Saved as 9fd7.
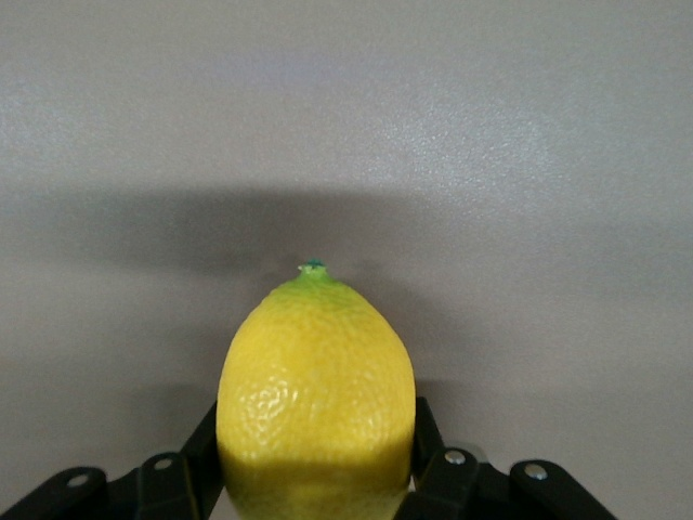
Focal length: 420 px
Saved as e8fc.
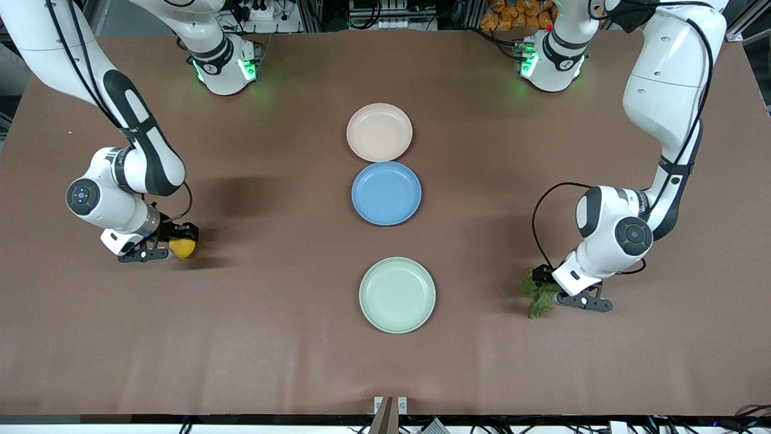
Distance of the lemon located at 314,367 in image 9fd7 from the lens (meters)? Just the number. 0.111
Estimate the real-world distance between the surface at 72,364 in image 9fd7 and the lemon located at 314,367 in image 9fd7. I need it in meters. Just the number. 0.118
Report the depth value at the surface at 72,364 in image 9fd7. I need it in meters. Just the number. 0.167
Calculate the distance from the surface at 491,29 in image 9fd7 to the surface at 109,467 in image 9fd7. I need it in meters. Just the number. 0.224
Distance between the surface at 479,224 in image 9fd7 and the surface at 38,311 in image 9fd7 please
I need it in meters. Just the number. 0.173
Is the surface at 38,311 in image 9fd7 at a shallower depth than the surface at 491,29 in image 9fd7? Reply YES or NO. NO.
